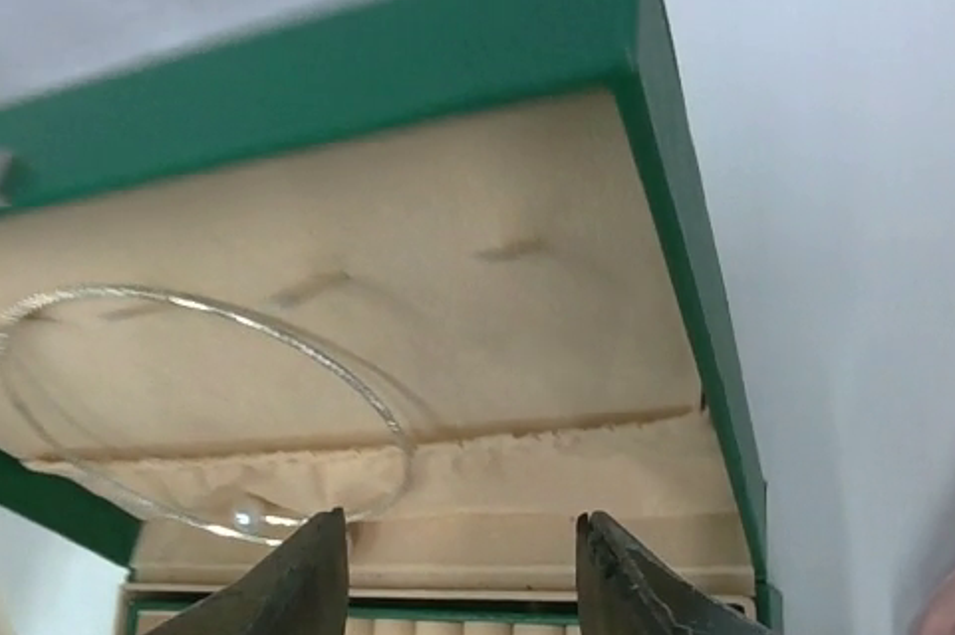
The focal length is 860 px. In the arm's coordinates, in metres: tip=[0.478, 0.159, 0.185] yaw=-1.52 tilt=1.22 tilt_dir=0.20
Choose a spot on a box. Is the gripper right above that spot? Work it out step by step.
Box: pixel (400, 171)
Where the gripper would land: (650, 611)
Error right in the picture ≈ 0.001 m
Error up in the picture ≈ 0.055 m
Picture right, in the arm's axes = (cos(yaw), sin(yaw)) = (cos(-1.52), sin(-1.52)) = (0.051, -0.999)
Picture up, in the arm's axes = (-sin(yaw), cos(yaw)) = (0.999, 0.051)
Move = error right × picture right + error up × picture up = 0.001 × (0.051, -0.999) + 0.055 × (0.999, 0.051) = (0.055, 0.002) m
Target = tip + move = (0.478, 0.159) + (0.055, 0.002) = (0.533, 0.161) m
Length of the move = √(0.055² + 0.002²) = 0.055 m
Lined up (within 0.02 m)? 0.055 ≥ 0.02, so no
